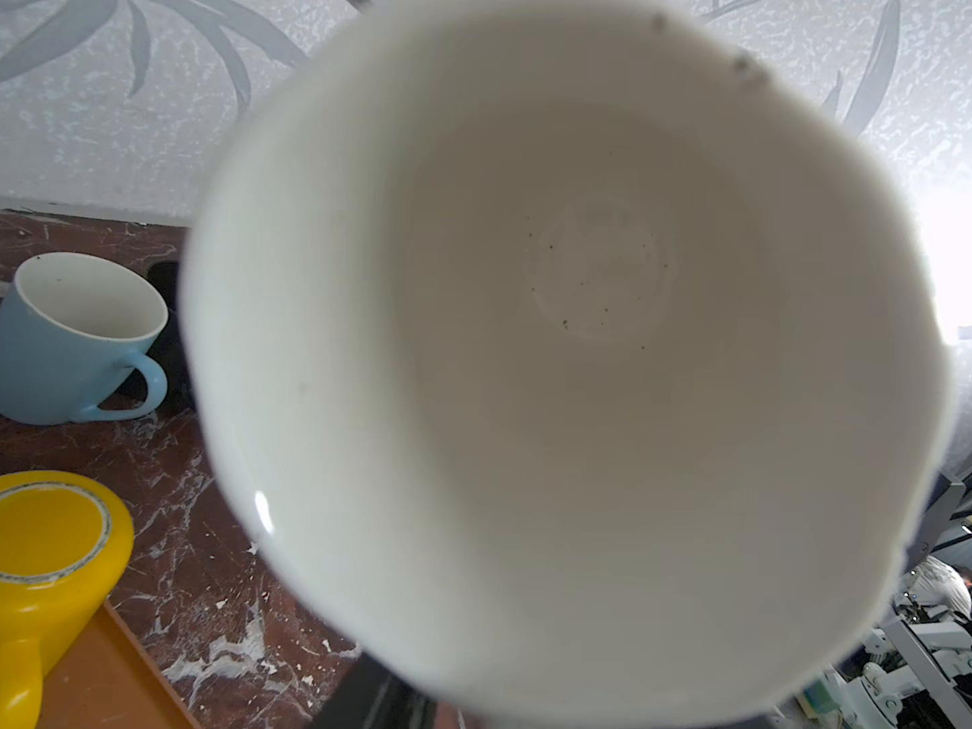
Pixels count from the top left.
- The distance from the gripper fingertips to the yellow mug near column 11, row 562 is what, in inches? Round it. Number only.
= 11
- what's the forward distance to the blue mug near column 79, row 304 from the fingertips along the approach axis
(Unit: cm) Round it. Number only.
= 27
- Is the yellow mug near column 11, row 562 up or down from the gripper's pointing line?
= down
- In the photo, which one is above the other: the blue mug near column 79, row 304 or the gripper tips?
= the blue mug near column 79, row 304
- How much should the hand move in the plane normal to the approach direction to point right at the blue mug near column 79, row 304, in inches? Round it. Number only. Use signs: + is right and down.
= [-14, 2]
